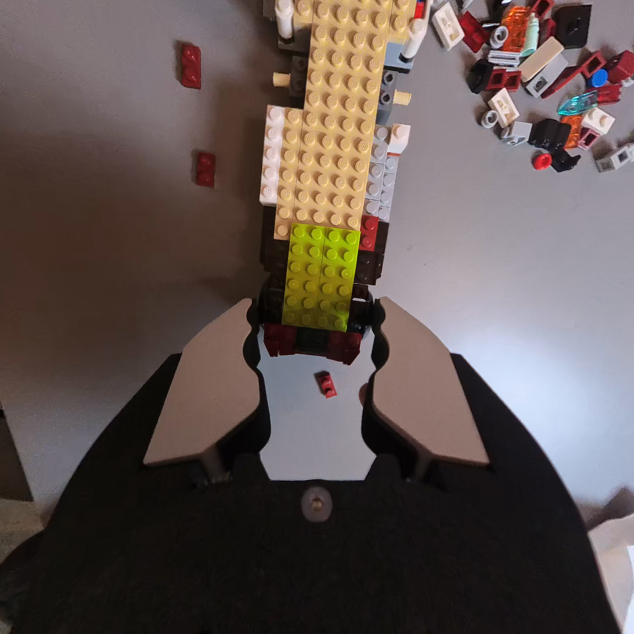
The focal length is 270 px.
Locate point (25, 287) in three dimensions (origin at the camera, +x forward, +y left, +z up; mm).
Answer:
(153, 167, 17)

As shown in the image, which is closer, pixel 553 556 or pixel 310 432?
pixel 553 556

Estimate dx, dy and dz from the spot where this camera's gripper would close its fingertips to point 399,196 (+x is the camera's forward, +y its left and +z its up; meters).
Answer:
(0.007, -0.047, 0.061)

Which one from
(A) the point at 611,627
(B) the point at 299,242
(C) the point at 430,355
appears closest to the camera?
(A) the point at 611,627

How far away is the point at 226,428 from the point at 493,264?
17.6 cm

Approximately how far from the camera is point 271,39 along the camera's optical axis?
130 mm

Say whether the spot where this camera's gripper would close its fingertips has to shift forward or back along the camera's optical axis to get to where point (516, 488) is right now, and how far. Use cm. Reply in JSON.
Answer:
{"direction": "back", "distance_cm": 8.9}

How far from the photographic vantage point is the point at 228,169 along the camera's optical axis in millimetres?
144

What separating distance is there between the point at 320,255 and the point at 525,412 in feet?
0.64

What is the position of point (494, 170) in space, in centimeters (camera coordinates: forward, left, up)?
(15.1, -10.1, 8.3)

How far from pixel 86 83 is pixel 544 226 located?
0.849 feet

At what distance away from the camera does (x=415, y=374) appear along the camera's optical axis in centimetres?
8.3

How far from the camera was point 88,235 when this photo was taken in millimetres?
148

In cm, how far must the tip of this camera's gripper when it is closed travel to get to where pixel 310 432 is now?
10.1

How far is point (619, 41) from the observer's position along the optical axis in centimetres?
13.7

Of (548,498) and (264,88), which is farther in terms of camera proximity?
(264,88)

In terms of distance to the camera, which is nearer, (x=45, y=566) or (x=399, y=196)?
(x=45, y=566)

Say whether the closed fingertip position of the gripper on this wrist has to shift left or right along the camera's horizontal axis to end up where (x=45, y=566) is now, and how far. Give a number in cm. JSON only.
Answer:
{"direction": "left", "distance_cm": 4.6}

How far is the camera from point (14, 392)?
0.17 m

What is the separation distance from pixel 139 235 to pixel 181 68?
0.09 m

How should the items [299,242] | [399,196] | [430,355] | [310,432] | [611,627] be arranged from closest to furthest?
[611,627], [430,355], [299,242], [399,196], [310,432]

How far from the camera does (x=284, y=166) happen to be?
120mm

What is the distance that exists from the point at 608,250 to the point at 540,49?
0.12 m

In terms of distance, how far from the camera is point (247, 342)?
97mm

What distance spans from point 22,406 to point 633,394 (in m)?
0.42

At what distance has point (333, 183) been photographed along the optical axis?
12.2 centimetres

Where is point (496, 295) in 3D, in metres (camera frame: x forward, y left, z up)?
(0.170, -0.115, 0.014)
